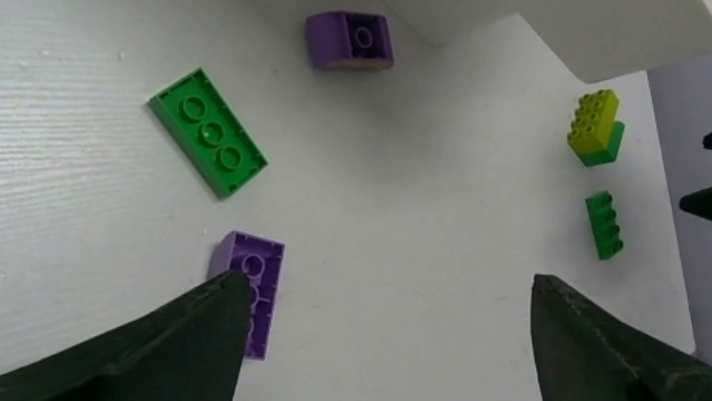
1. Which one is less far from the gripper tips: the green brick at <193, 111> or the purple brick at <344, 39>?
the green brick
